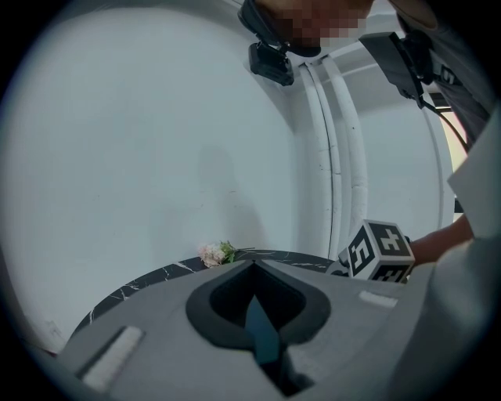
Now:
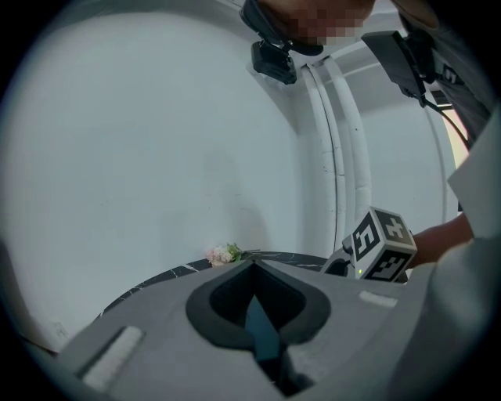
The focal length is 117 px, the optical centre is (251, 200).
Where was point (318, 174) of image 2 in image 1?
[314, 173]
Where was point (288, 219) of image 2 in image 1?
[283, 218]
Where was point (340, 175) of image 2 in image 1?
[336, 174]
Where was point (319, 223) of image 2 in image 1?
[315, 222]
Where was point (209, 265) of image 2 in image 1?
[202, 264]
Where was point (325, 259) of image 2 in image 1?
[320, 258]
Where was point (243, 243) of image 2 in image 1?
[236, 241]
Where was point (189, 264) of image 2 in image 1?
[181, 262]
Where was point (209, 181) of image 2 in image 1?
[203, 177]
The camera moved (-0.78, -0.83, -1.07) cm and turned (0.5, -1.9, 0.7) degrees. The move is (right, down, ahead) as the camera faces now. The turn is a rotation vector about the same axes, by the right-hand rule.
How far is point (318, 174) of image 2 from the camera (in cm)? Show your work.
Same point in image 1: (314, 173)
Lens distortion: too large to triangulate
Estimated depth ~ 84.4 cm
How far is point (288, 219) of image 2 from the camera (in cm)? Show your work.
Same point in image 1: (283, 218)
Lens distortion: small
Corrected for the turn = (283, 218) rotated by (-0.5, 1.9, -0.7) degrees = (287, 219)
Shift in x = 287 - 288 = -1 px, too small to triangulate
Estimated depth ~ 85.9 cm
